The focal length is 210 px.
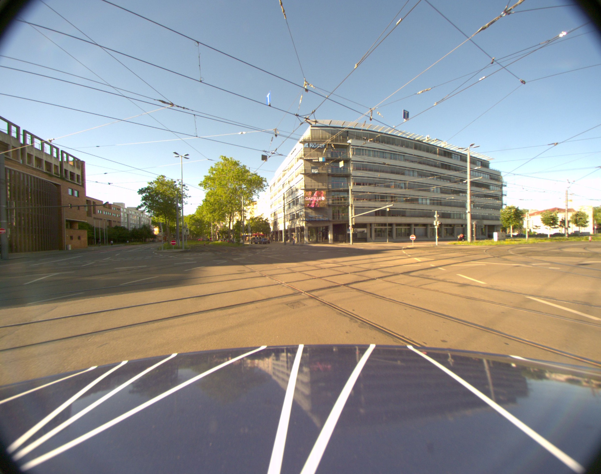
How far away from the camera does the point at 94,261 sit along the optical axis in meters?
17.9

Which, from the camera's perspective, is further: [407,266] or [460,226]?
[460,226]

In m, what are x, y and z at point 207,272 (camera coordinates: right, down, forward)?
(-4.74, 1.65, 10.61)

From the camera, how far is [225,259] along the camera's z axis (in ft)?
56.9

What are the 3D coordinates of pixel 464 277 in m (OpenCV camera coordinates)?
(6.80, 1.60, 8.81)

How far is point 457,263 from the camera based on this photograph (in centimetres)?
1323

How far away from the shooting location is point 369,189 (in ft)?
150

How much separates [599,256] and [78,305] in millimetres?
29833

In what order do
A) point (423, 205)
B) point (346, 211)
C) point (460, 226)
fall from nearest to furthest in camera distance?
1. point (346, 211)
2. point (423, 205)
3. point (460, 226)

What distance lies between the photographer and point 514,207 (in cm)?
3430

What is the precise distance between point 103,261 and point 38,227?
1119 inches

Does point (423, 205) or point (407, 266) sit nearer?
point (407, 266)

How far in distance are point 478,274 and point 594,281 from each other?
329cm

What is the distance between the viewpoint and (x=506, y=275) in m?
9.17

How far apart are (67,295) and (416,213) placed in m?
56.7

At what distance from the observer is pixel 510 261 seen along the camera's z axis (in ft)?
44.1

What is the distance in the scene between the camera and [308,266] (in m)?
12.9

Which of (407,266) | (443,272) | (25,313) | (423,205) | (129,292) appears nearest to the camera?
(25,313)

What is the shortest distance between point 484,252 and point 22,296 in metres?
30.4

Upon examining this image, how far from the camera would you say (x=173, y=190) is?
1849 inches

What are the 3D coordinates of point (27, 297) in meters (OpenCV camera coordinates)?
(-8.49, 1.80, 6.54)

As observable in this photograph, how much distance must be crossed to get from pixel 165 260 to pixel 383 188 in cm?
4369

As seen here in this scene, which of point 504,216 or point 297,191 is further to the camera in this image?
point 297,191
